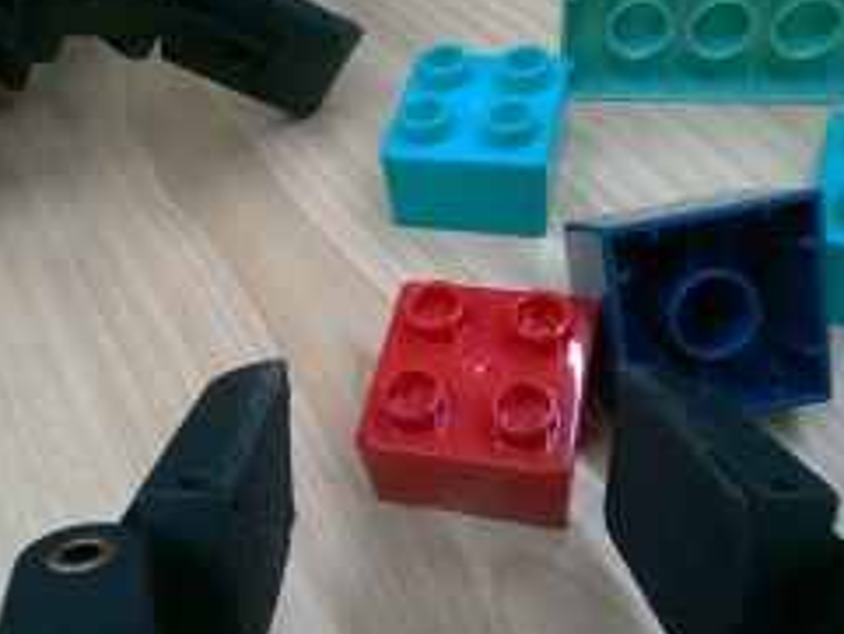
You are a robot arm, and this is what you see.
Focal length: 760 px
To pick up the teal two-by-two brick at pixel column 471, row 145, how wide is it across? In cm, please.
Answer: Around 3.2 centimeters
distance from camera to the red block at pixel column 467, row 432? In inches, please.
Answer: Around 4.3 inches
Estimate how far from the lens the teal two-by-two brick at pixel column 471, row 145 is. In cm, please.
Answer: Around 14.2 centimeters
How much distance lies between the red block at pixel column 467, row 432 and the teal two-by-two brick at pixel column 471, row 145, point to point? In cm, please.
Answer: Around 6.2 centimeters
